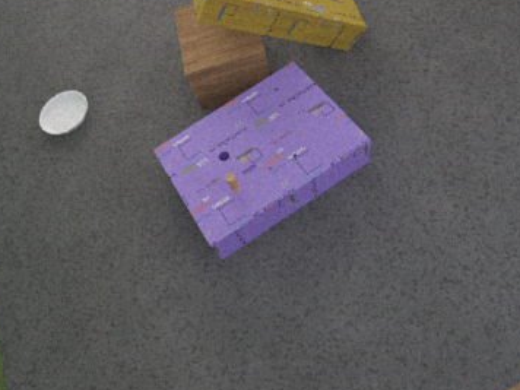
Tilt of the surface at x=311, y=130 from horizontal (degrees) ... 0
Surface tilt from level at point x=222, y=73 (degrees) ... 90
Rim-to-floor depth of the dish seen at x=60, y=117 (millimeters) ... 11
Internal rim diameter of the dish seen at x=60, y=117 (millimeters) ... 73
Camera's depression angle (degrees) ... 64
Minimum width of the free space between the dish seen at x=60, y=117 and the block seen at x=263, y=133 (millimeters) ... 159
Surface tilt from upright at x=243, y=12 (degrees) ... 0
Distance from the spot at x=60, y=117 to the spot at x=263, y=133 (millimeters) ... 329
